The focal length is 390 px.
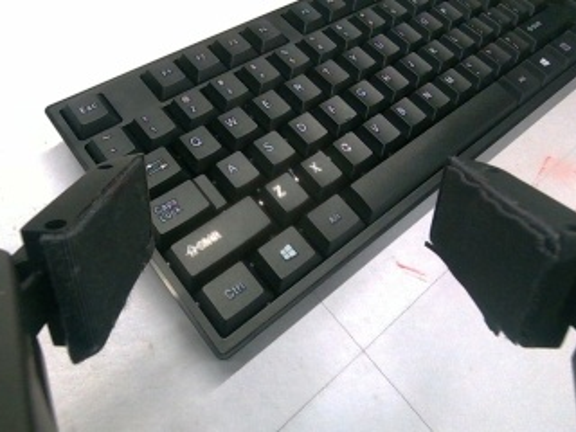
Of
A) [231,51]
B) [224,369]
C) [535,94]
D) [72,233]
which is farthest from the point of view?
[535,94]

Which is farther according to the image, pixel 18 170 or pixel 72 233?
pixel 18 170

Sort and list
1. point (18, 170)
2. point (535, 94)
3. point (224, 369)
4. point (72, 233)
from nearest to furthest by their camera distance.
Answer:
point (72, 233) → point (224, 369) → point (18, 170) → point (535, 94)

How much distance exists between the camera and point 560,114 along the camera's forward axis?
0.231m

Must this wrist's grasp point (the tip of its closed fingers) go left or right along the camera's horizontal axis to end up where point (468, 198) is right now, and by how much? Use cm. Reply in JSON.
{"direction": "right", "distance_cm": 4.2}

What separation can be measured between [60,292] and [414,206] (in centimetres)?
13.7

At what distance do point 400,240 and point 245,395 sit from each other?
9.0 cm

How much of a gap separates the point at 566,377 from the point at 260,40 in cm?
19.4

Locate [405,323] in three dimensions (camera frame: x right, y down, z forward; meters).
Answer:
(0.045, 0.042, 0.154)

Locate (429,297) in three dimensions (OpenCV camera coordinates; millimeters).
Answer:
(57, 33, 161)

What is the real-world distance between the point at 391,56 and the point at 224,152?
10.5 cm

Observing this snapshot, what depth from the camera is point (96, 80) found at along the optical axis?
0.189m

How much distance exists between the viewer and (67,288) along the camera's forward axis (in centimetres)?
6.9

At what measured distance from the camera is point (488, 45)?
218mm

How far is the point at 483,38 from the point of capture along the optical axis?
220mm

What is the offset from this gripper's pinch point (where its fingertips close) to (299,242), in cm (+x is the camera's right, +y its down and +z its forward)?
(0.5, 1.4, 3.6)

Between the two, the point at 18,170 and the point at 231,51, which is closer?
the point at 18,170

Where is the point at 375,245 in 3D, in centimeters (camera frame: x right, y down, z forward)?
(3.7, 1.3, 16.9)

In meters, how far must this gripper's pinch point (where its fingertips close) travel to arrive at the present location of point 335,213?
0.049

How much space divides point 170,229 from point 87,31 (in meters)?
0.142

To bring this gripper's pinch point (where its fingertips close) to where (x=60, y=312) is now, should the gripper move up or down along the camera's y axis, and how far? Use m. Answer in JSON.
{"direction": "down", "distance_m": 0.023}

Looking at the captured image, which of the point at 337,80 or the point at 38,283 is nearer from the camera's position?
the point at 38,283

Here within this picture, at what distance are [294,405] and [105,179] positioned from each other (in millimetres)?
97

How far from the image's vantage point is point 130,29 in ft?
0.693

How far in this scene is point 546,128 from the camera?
0.222 m

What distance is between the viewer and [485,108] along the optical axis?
0.196 meters

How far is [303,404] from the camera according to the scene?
13.4 centimetres
